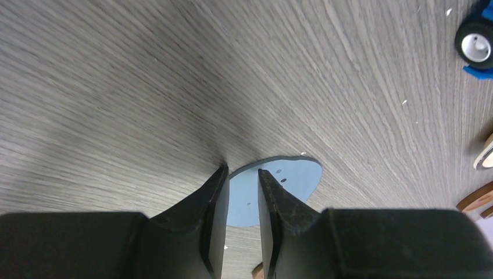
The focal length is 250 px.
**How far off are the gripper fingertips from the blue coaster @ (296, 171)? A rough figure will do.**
~5 centimetres

